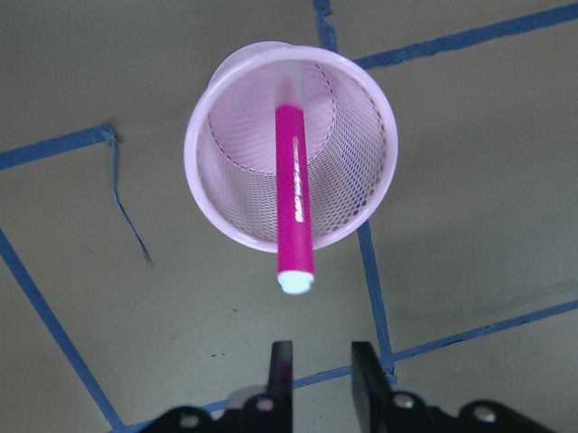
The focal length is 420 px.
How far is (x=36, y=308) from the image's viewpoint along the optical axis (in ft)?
0.993

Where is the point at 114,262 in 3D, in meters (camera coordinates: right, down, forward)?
(-0.124, 0.031, 0.295)

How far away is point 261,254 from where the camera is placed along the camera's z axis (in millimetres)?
307

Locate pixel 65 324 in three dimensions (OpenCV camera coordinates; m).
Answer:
(-0.168, 0.079, 0.313)

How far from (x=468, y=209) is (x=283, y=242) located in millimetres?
192

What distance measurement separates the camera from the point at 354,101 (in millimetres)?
207

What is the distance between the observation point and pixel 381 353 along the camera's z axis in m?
0.364

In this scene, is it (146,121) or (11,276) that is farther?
(11,276)

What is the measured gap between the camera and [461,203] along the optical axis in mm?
307

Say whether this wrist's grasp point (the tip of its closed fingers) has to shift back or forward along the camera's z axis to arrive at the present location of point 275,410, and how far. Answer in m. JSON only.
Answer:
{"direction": "back", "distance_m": 0.050}

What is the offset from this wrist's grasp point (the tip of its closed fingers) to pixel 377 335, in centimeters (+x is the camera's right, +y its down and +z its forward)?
(6.2, 4.1, 19.3)

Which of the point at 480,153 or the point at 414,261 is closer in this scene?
the point at 480,153

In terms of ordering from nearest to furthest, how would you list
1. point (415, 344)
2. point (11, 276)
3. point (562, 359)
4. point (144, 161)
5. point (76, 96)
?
point (76, 96) → point (144, 161) → point (11, 276) → point (415, 344) → point (562, 359)

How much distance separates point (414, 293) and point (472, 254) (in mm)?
54

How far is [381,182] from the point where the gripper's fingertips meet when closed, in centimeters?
8.4

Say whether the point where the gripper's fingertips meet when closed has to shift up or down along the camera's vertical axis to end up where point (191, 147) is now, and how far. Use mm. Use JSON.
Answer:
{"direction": "up", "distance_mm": 86}

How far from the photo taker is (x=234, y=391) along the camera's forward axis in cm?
36.2

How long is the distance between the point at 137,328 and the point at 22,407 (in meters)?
0.127

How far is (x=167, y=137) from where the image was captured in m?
0.262

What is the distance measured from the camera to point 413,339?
1.184ft

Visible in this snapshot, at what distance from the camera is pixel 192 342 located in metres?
0.334

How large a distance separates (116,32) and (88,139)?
6.5 cm

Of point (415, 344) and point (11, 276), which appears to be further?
point (415, 344)

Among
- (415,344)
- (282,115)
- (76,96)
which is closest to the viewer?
(282,115)

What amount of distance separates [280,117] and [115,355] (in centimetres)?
24.1

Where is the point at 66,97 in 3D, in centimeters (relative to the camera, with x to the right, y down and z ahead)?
(-13.1, -7.0, 24.5)
